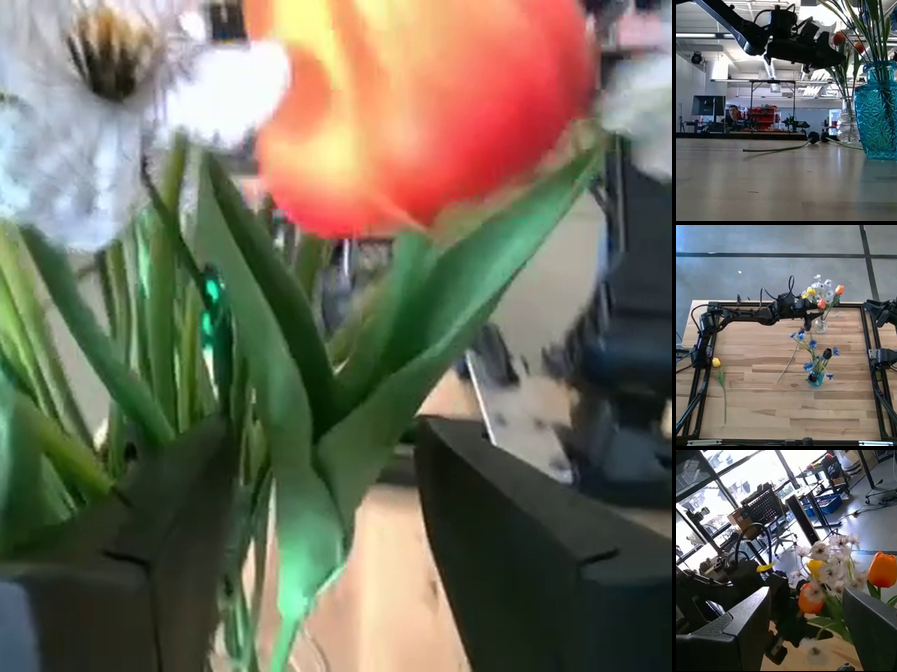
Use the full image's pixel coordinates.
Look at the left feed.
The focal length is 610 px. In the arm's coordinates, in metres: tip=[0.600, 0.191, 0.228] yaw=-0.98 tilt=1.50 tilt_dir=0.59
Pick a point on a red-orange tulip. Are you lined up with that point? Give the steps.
Red-orange tulip: at (420, 93)
Going straight down, the gripper lands at: (332, 446)
Gap right in the picture ~ 0.010 m
Gap up in the picture ~ -0.016 m, ignoring height (the point only appears above the landing spot because of the viewpoint)
Picture right, in the arm's axes = (cos(yaw), sin(yaw)) = (cos(-0.98), sin(-0.98)) = (0.557, -0.830)
Picture up, in the arm's axes = (-sin(yaw), cos(yaw)) = (0.830, 0.557)
Move = gap right * picture right + gap up * picture up = 0.010 * (0.557, -0.830) + (-0.016) * (0.830, 0.557) = (-0.008, -0.017) m
Goal = tip + move = (0.600, 0.191) + (-0.008, -0.017) = (0.592, 0.174) m
Length of the move = sqrt((-0.008)**2 + (-0.017)**2) = 0.019 m
Lined up (within 0.02 m)? 0.019 < 0.02, so yes
